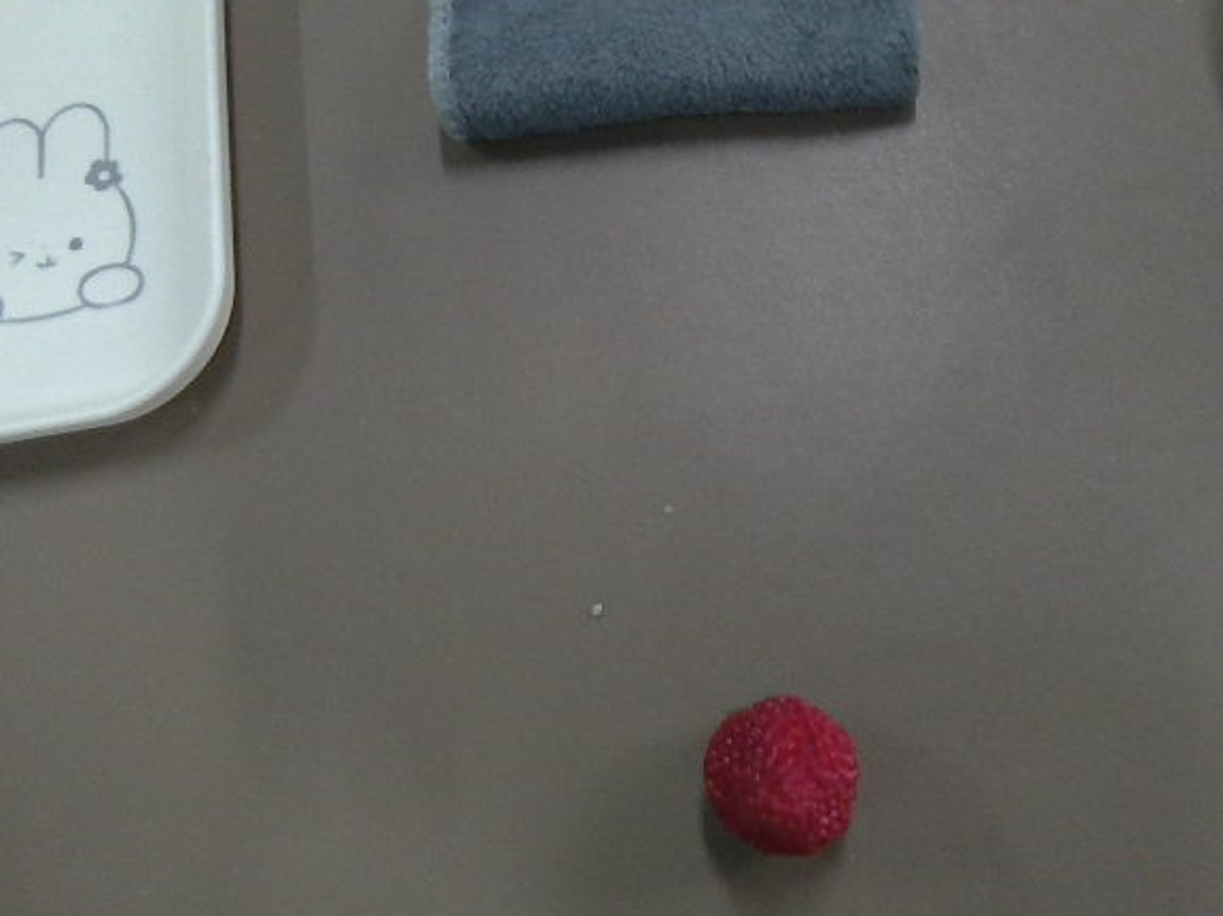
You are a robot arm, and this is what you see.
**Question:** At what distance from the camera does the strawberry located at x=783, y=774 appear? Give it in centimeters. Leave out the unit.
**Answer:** 19

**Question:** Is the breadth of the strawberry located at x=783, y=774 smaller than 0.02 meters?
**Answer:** No.

